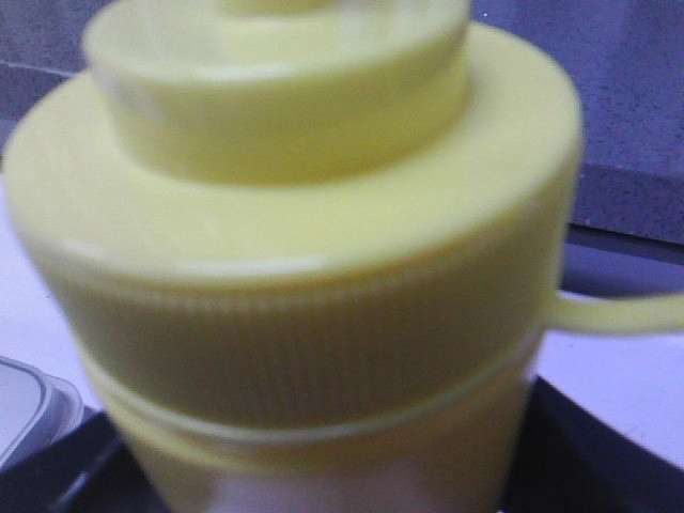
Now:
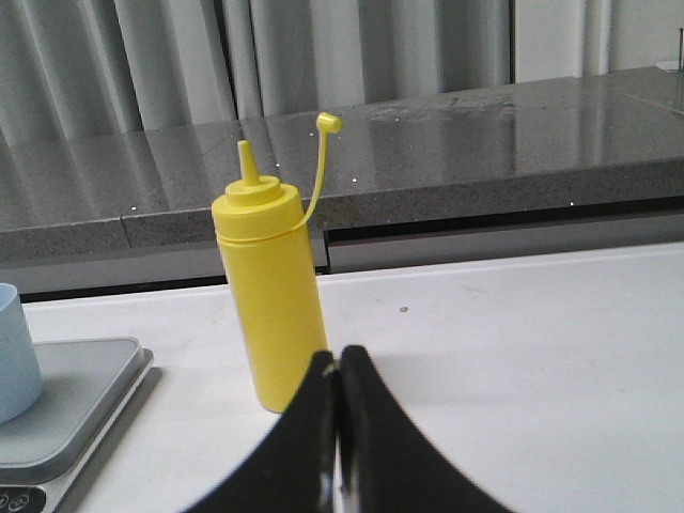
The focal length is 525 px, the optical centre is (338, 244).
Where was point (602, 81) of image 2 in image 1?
out of view
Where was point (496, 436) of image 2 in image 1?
out of view
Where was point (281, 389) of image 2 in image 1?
out of view
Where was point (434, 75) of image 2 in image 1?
out of view
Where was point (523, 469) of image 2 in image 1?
out of view
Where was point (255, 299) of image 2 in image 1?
out of view
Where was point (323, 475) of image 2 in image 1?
on the gripper
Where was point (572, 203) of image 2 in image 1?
out of view
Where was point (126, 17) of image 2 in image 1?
out of view
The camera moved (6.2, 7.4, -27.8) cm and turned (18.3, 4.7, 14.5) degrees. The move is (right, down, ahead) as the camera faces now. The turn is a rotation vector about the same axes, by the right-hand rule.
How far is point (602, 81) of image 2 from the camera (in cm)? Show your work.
Match in image 1: out of view, so can't triangulate
Depth: about 96.0 cm
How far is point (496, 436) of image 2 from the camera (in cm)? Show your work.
Match in image 1: out of view, so can't triangulate
Depth: about 35.6 cm
